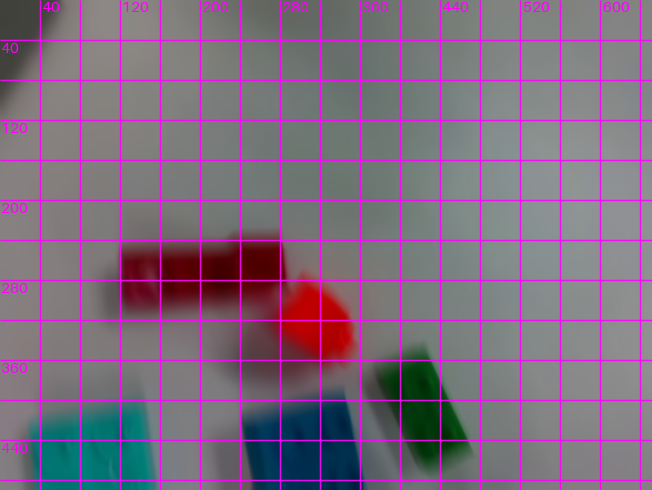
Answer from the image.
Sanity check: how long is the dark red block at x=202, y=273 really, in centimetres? Approx. 4.8 centimetres
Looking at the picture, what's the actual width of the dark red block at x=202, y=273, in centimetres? Approx. 1.6 centimetres
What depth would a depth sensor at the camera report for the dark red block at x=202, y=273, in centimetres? Approx. 18.8 centimetres
